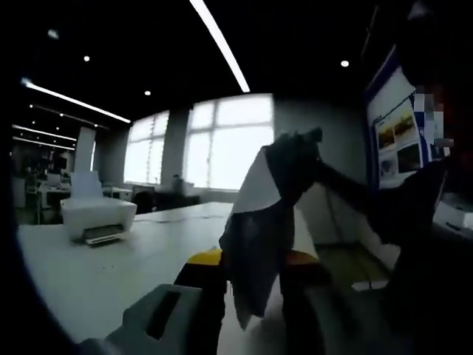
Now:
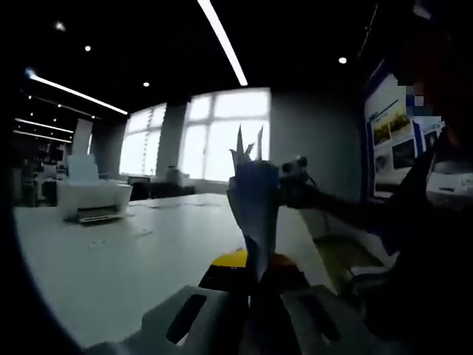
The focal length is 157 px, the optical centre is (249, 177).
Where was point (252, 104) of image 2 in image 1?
[255, 111]
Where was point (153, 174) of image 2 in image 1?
[157, 182]
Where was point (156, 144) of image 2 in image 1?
[160, 153]
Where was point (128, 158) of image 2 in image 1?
[132, 167]
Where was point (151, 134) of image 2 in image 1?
[155, 142]
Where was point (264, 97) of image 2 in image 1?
[267, 104]
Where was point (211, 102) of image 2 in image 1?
[213, 109]
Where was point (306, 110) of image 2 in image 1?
[309, 115]
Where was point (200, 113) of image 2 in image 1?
[203, 121]
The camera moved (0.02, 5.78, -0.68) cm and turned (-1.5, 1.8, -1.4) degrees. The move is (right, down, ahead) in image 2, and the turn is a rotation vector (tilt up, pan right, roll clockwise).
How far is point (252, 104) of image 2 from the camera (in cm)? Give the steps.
Same point in image 1: (255, 111)
Lens distortion: too large to triangulate
Depth ≈ 262.9 cm
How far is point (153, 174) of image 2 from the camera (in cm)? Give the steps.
Same point in image 1: (157, 182)
Lens distortion: too large to triangulate
Depth ≈ 297.7 cm
